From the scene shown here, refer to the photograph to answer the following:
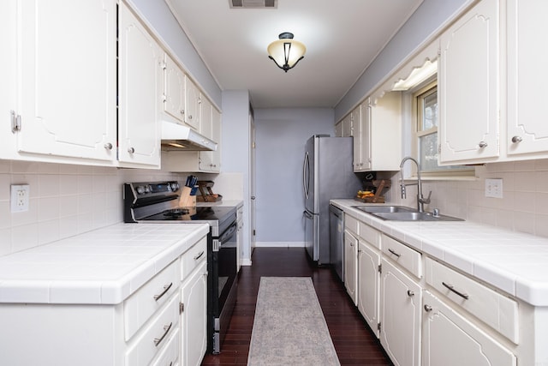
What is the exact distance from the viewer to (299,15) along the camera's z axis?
7.15 ft

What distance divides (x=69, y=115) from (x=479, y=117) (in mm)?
1876

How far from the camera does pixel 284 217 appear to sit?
5012mm

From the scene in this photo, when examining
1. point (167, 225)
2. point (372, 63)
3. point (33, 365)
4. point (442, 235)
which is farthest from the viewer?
point (372, 63)

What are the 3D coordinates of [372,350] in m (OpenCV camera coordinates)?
(0.70, 1.18, 1.98)

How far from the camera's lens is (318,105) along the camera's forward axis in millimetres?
4816

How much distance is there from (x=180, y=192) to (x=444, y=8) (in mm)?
2676

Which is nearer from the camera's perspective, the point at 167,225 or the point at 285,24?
the point at 167,225

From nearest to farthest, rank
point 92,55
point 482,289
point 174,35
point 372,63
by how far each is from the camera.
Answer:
point 482,289, point 92,55, point 174,35, point 372,63

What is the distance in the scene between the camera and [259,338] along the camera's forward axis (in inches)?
83.7

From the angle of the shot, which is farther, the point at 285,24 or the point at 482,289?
the point at 285,24

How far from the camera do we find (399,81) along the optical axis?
2428 millimetres

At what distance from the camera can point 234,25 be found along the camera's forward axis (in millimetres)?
2324

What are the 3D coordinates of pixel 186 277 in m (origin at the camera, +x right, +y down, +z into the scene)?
(-0.45, 0.49, 1.46)

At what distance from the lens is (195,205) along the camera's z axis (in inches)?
119

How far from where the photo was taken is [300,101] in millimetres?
4590

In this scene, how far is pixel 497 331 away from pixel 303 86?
341 centimetres

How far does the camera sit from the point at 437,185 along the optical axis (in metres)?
2.31

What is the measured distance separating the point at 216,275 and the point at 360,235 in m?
1.25

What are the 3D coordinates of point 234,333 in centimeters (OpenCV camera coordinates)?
(-31, 117, 219)

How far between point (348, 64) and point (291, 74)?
2.22ft

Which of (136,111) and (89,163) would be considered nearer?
(89,163)

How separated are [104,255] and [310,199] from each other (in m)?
3.32
